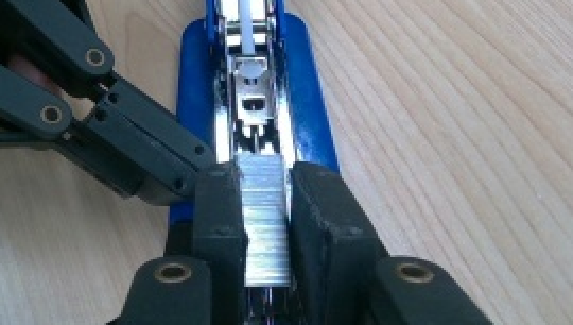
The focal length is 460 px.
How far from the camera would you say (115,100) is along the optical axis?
11.7cm

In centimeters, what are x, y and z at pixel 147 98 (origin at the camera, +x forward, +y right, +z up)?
(12.3, -3.8, 1.7)

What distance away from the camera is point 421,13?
0.199 m

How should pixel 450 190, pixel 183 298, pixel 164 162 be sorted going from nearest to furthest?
pixel 183 298, pixel 164 162, pixel 450 190

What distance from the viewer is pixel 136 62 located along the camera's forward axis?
0.179 m

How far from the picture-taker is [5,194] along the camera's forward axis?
0.151 metres

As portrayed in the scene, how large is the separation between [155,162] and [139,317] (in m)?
0.066

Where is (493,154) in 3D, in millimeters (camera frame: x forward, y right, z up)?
(171, 71, 3)

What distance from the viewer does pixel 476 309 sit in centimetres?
6.4

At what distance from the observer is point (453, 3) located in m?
0.202

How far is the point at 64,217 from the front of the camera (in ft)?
0.489

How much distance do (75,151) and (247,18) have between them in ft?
0.235

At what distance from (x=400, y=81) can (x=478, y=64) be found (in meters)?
0.032

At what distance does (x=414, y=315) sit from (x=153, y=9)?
0.171 m

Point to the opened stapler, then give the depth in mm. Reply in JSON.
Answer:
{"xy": [304, 83], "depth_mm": 165}

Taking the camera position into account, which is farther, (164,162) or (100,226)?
(100,226)

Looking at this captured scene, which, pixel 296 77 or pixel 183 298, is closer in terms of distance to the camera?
pixel 183 298

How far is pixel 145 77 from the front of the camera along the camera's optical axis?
6.94 inches

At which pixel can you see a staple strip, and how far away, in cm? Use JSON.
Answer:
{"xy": [266, 211], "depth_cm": 9.5}
